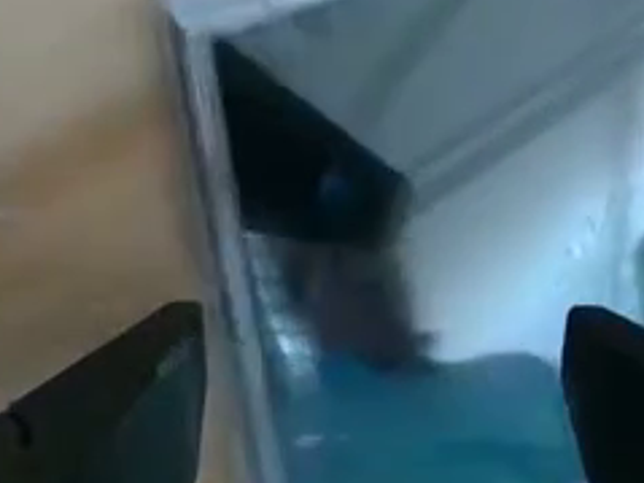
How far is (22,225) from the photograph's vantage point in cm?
8.8

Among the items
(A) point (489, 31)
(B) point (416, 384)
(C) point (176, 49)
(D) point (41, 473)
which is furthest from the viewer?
(B) point (416, 384)

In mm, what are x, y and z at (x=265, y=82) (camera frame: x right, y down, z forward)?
(-6, -17, 95)

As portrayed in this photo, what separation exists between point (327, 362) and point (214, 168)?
1.57 inches

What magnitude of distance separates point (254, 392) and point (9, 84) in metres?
0.055

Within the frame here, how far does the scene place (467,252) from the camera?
0.131m

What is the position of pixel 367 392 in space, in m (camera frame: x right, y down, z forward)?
(0.007, 0.023, 0.134)

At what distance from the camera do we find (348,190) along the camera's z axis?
0.111 meters

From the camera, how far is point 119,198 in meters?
0.092

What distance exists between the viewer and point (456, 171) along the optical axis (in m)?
0.121

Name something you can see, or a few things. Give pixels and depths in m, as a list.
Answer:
- case (548, 211): 0.138 m

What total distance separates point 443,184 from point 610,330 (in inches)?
1.28

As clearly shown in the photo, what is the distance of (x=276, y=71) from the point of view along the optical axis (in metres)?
0.095

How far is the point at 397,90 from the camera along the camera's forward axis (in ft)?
0.351

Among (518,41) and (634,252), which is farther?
(634,252)

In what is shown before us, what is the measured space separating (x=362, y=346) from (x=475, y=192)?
28 millimetres

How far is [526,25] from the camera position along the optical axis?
11.5 cm

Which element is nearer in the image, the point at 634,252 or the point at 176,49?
the point at 176,49
